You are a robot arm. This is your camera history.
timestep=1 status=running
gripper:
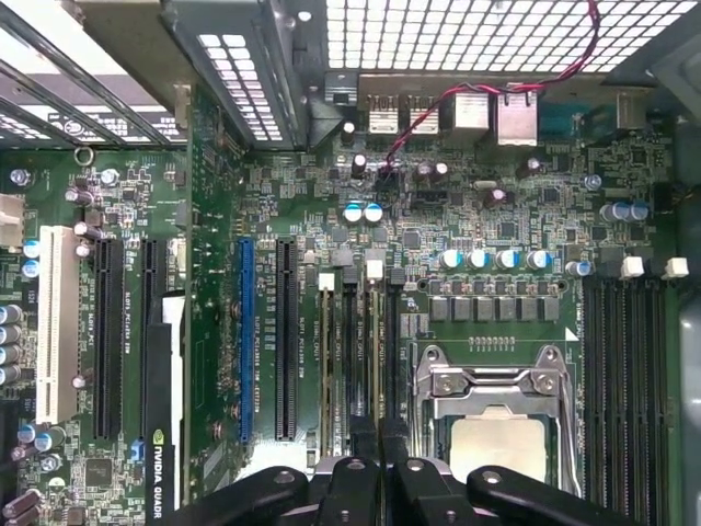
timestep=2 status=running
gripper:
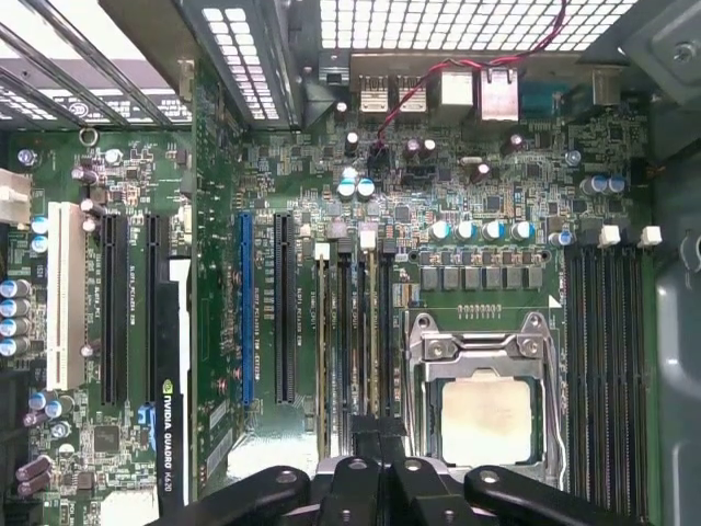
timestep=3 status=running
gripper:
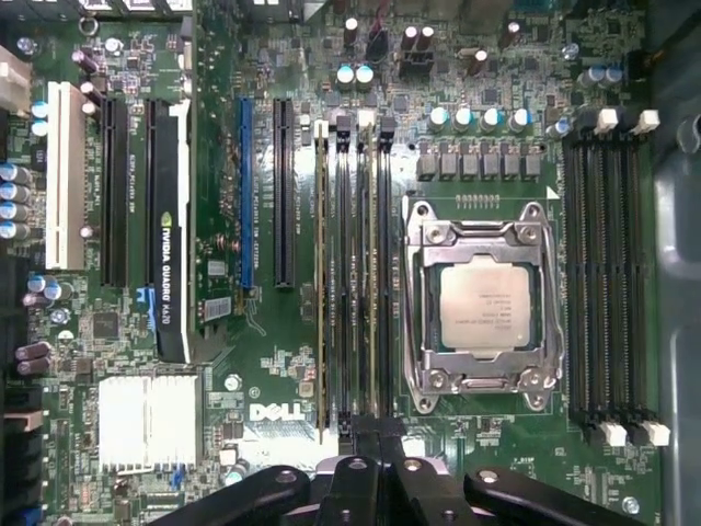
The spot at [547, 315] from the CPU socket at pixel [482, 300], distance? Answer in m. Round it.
About 0.03 metres
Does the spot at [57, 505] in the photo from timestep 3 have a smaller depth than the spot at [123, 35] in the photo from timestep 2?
No
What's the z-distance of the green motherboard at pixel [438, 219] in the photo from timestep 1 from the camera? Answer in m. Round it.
About 0.21 metres
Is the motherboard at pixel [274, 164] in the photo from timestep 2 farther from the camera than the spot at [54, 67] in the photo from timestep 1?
Yes
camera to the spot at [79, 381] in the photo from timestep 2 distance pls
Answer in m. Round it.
About 0.20 metres
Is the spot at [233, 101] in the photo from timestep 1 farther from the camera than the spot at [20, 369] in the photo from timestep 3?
No
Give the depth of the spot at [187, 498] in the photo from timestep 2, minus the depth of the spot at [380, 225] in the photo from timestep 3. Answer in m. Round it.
-0.07 metres
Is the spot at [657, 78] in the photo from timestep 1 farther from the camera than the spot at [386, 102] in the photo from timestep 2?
No
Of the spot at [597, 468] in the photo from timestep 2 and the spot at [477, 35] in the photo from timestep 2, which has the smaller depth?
The spot at [477, 35] in the photo from timestep 2
